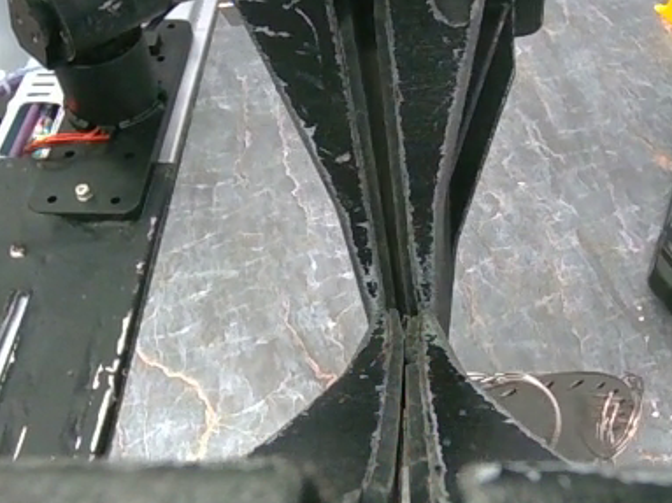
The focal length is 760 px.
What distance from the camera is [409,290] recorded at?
0.15 m

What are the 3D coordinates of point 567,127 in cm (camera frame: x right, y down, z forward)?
(16.6, -8.9, 52.6)

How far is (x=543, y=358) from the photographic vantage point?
0.42m

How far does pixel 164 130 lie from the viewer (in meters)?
0.53

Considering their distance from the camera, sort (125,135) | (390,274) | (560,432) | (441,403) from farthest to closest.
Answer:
(125,135), (560,432), (390,274), (441,403)

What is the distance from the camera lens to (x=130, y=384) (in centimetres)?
42.4

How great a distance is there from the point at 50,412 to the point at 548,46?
43.4 cm

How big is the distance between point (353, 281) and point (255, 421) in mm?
102

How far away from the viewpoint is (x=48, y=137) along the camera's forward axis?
0.53 m

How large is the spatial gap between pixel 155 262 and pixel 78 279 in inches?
1.76

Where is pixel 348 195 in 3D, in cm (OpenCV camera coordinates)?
(0.3, -1.0, 14.1)

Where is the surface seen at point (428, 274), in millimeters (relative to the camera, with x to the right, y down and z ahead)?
(18, 4, 145)

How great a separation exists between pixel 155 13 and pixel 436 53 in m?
0.38

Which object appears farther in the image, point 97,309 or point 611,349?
point 97,309

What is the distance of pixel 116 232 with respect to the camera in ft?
1.60

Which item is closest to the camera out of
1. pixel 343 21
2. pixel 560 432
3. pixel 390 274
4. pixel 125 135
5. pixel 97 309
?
pixel 343 21

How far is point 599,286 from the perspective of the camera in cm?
44.3

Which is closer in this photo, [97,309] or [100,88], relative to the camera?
[97,309]

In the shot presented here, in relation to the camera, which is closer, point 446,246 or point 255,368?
point 446,246

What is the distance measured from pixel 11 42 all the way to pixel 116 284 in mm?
264

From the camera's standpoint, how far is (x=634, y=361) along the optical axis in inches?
16.17

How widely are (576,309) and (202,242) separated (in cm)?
23.1

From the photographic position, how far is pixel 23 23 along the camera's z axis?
45.8 cm
